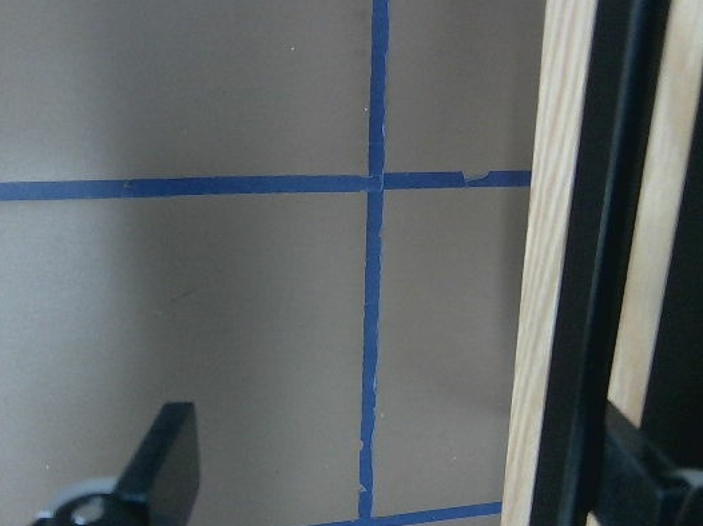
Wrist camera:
Could you tell me how far to the left or right the handle seen at x=595, y=281 is from the fingers in cm? Answer: Right: 3.6 centimeters
In the gripper's frame of reference, is the handle seen at x=595, y=281 up or down from the jaws' axis, and how much in cm? Answer: Up: 4.4 centimeters
